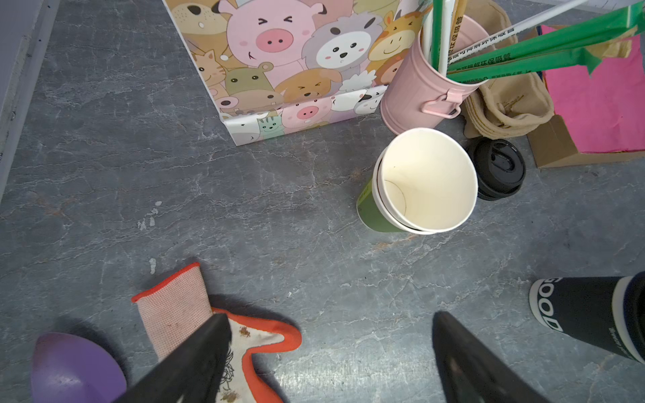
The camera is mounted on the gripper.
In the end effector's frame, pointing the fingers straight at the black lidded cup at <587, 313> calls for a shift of 29.5 centimetres right and 13.5 centimetres down.
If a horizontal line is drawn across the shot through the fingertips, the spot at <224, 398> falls below it.
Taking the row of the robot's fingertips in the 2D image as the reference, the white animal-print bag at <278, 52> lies above it.
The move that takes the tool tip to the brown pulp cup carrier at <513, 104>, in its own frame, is 28.0 centimetres right, 5.4 centimetres up and 29.8 centimetres forward.
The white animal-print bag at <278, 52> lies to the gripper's left.
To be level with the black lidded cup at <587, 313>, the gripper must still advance 10.9 centimetres.
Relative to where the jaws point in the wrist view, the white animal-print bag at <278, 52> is 10.4 centimetres up.
